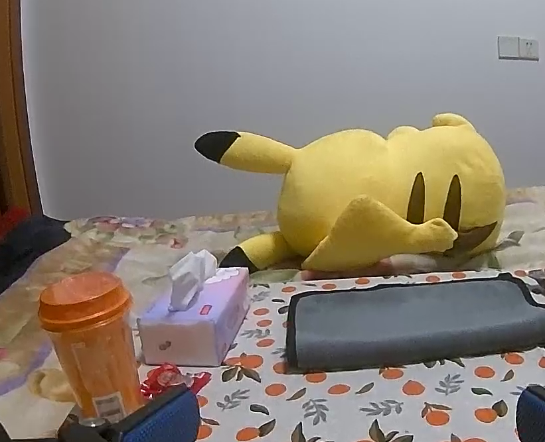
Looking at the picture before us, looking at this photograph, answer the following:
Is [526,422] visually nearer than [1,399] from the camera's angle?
Yes

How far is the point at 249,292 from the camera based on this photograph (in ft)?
2.336

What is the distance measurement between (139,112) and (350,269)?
140.3 cm

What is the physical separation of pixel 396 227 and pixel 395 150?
17.2cm

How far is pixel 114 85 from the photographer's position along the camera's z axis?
6.146 ft

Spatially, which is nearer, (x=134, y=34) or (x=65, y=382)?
(x=65, y=382)

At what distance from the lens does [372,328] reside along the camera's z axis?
1.713ft

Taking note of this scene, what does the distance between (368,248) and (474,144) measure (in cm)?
26.4

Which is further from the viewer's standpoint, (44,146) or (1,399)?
(44,146)

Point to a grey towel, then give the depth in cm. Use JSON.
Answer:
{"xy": [417, 325], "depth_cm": 51.2}

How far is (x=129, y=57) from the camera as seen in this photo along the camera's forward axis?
1839 mm

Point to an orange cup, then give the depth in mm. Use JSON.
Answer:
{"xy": [95, 342], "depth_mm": 368}

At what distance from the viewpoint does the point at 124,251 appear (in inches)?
37.71

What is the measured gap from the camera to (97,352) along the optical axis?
372mm

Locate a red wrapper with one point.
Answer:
(164,380)

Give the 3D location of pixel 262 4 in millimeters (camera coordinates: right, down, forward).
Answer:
(-64, -819, 1745)

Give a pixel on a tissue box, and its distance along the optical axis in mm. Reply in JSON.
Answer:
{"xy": [194, 319], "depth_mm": 507}

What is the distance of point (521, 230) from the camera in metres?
0.825

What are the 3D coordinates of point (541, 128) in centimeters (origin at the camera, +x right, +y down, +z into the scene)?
(105.1, -39.9, 174.4)

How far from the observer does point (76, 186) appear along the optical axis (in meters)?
1.998

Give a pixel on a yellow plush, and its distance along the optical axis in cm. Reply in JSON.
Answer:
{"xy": [390, 196], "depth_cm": 77.3}

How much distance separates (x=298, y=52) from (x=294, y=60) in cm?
3.4

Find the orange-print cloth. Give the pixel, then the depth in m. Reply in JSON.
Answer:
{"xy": [357, 435], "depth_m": 0.378}
